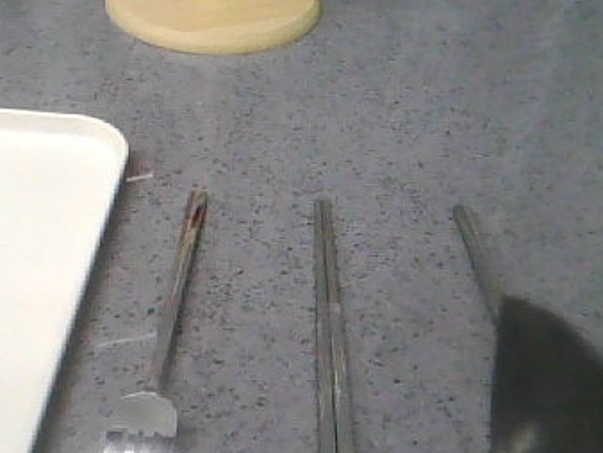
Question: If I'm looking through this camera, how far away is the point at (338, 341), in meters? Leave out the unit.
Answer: 0.362

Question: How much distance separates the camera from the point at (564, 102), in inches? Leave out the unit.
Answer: 21.0

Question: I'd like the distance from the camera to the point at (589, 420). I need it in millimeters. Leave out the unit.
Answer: 96

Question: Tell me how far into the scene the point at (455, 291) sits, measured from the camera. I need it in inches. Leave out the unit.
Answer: 15.6

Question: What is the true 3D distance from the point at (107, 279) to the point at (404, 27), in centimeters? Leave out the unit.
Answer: 30.9

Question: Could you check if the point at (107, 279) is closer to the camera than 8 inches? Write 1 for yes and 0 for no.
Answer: 0

